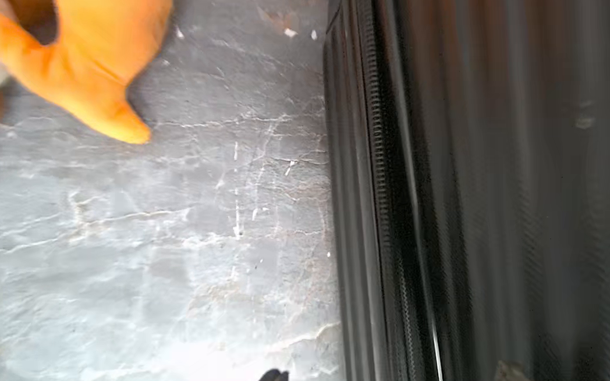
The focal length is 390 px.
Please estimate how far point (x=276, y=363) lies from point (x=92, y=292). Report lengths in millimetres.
around 96 mm
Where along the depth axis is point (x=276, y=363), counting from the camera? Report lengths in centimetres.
around 23 cm
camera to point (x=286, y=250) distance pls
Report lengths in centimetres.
around 23 cm
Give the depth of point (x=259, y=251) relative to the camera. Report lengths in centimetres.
around 23 cm
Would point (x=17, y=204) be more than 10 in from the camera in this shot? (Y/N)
N
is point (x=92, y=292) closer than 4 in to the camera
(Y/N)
N
